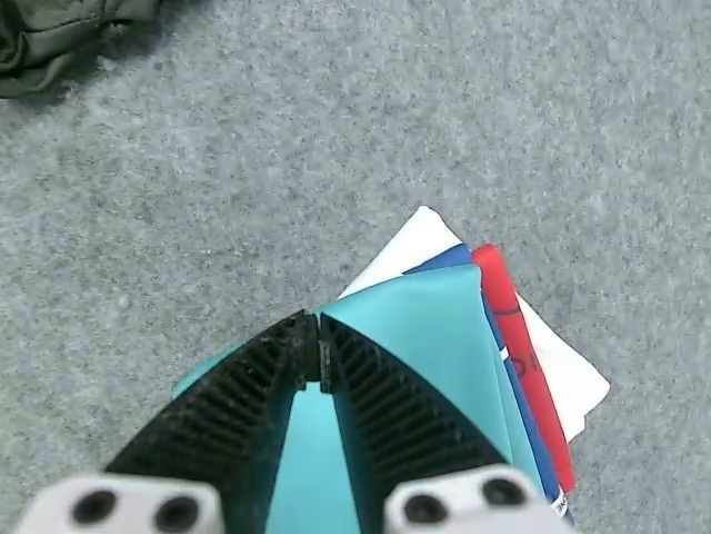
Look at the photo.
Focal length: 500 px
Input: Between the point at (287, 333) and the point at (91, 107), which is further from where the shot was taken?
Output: the point at (91, 107)
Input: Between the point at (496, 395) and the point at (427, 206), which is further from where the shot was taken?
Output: the point at (427, 206)
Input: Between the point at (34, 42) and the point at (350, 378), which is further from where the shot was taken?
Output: the point at (34, 42)
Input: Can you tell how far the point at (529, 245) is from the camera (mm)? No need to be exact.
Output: around 290 millimetres
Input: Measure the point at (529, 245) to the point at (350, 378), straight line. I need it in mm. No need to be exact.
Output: around 209 millimetres
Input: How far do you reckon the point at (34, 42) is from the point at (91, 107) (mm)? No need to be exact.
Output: around 32 millimetres
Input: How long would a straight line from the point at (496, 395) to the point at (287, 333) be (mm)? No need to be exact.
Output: around 133 millimetres
